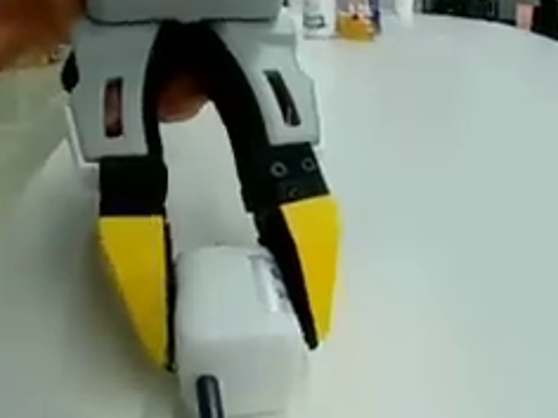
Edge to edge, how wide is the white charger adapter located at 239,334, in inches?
About 1.4 inches.

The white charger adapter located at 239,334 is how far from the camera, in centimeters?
Approximately 13.8 centimeters.

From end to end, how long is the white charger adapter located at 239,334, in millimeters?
Around 54 millimeters long.

